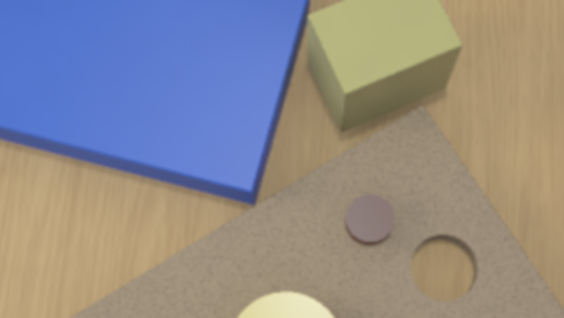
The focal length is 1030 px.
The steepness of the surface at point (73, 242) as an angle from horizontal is 0 deg.
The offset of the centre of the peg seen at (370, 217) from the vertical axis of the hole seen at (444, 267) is 42 mm.
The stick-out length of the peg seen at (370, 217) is 9 mm.
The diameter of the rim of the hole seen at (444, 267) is 32 mm.
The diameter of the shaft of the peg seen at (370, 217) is 23 mm.
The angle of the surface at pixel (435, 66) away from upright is 0 deg.
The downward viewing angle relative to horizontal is 75 deg.
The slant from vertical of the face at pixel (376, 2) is 90 deg.
